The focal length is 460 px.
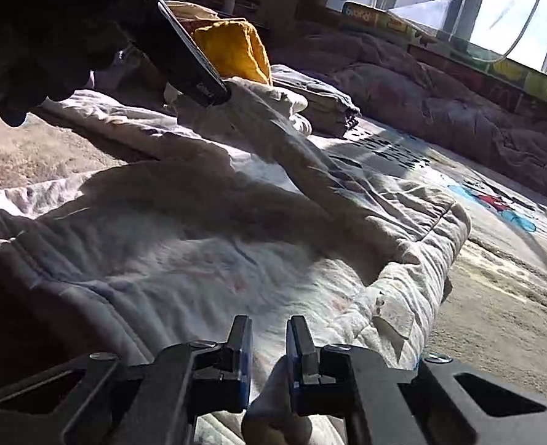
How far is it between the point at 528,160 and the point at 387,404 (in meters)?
1.565

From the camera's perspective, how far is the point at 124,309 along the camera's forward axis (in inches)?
7.59

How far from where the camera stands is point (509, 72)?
1598mm

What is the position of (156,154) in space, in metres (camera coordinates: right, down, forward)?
(-0.105, -0.061, 0.400)

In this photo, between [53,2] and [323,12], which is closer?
[53,2]

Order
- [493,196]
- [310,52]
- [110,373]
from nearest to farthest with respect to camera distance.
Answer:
[110,373], [493,196], [310,52]

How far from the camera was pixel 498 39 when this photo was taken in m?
1.614

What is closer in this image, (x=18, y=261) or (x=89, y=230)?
(x=18, y=261)

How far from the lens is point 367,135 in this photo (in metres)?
1.087

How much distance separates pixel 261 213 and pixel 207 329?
0.135m

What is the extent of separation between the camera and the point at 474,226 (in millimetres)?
573

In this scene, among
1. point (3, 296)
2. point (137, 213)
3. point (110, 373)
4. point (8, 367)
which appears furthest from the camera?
point (137, 213)

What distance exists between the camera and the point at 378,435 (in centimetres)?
6.3

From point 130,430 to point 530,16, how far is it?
198.9 cm

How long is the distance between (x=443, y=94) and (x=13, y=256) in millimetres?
1690

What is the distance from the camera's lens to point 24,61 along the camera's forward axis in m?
0.204

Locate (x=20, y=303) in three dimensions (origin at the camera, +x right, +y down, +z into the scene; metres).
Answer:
(-0.123, 0.040, 0.197)

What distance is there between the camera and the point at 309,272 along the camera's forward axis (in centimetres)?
27.8

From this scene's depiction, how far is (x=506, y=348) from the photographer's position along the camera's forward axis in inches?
11.74

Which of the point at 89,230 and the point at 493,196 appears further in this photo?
the point at 493,196

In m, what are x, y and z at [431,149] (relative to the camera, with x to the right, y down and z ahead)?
(0.442, -0.203, 1.226)

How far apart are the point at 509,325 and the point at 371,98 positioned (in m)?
1.326
